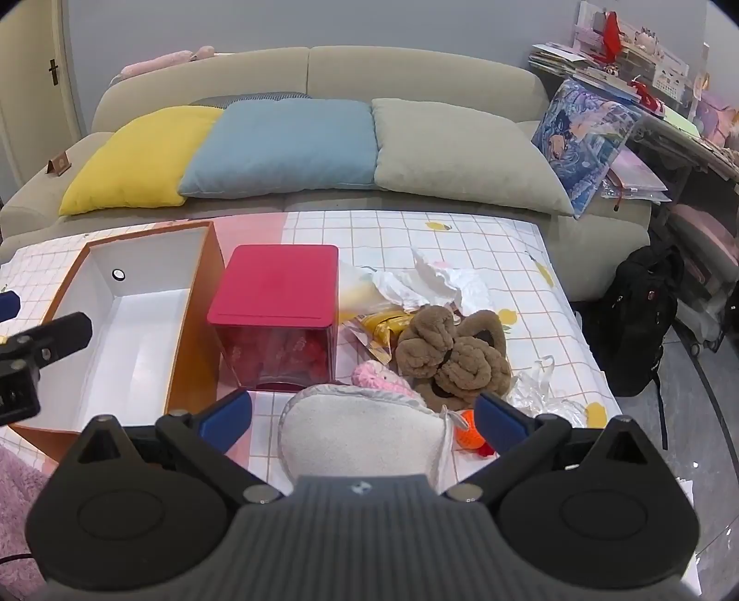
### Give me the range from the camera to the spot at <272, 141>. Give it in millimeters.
~644 millimeters

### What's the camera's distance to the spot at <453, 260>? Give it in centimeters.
~54.8 centimeters

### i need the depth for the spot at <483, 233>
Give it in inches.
~24.0 inches

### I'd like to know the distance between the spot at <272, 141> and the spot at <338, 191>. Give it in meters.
~0.180 meters

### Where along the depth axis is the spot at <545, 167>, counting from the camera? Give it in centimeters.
~66.5 centimeters

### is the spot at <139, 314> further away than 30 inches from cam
No

